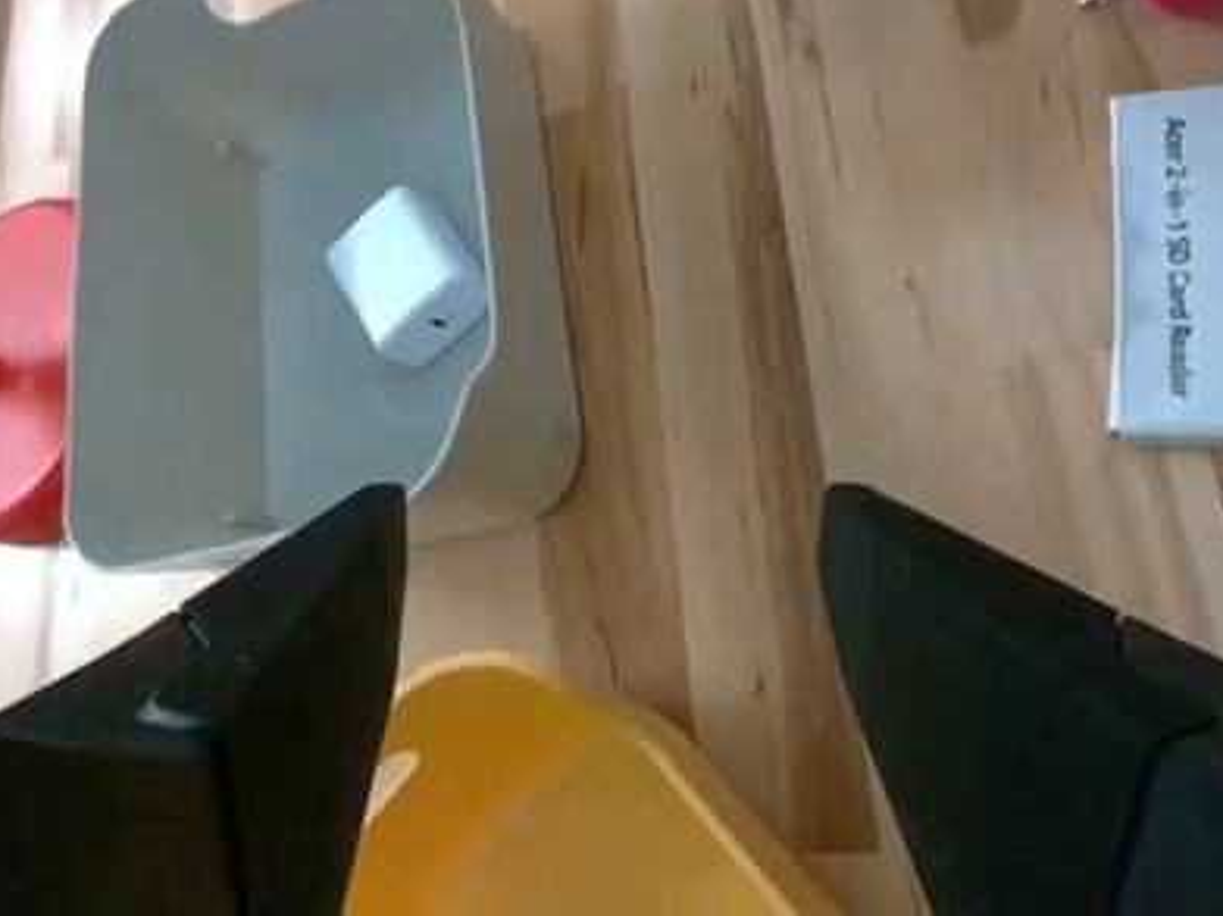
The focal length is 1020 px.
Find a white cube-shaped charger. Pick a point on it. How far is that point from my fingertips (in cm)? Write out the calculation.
Where the fingertips would meet: pixel (635, 539), depth ≈ 11.0 cm
White cube-shaped charger: pixel (398, 257), depth ≈ 32.8 cm
Forward = object depth − fingertip depth = 32.8 − 11.0 = 21.8 cm
Right of the fingertips ≈ -5.6 cm
Down from the fingertips ≈ -5.3 cm
Straight-line distance = √(forward² + right² + down²) = √(21.8² + (-5.6)² + (-5.3)²) = 23.1 cm
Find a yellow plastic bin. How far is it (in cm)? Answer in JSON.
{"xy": [558, 811], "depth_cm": 28.3}
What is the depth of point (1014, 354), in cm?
25.9
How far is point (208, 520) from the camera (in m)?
0.337
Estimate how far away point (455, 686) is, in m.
0.227
